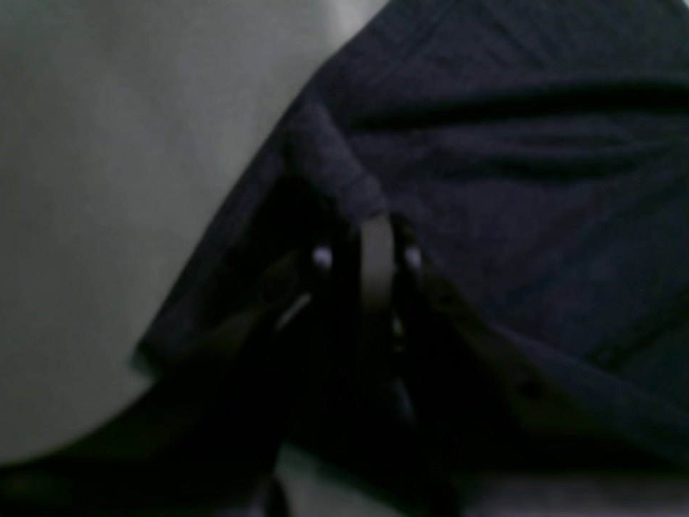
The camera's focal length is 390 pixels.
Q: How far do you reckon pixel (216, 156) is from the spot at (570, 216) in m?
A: 0.176
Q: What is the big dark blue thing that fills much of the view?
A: A piece of dark cloth
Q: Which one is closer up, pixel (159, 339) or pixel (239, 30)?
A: pixel (159, 339)
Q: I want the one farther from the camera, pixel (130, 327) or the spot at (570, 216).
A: spot at (570, 216)
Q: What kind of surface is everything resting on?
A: It is a plain, greyish surface.
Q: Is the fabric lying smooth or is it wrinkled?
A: Wrinkled, with folds
